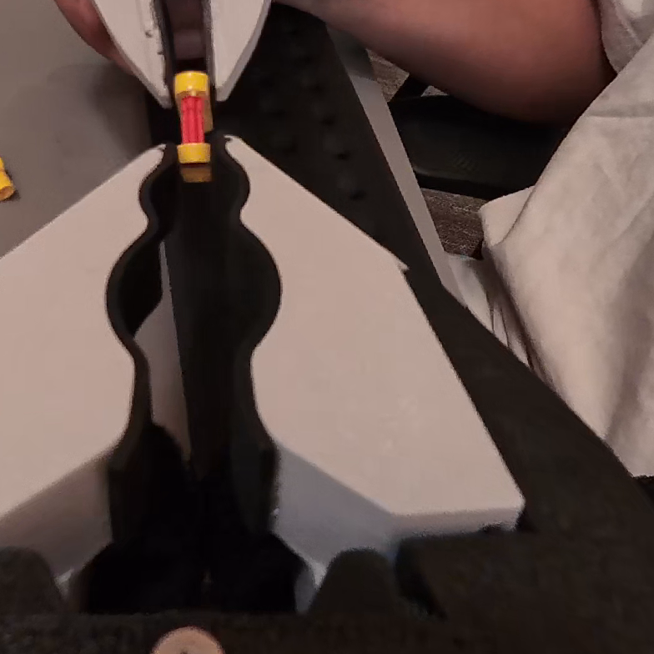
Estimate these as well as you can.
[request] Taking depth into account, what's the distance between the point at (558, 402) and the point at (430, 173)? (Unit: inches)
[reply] roughly 13.3 in
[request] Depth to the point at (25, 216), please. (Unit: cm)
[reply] roughly 20.9 cm
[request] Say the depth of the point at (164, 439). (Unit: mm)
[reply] roughly 194 mm
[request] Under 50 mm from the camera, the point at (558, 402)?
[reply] no
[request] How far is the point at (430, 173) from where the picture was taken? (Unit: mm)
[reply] roughly 405 mm
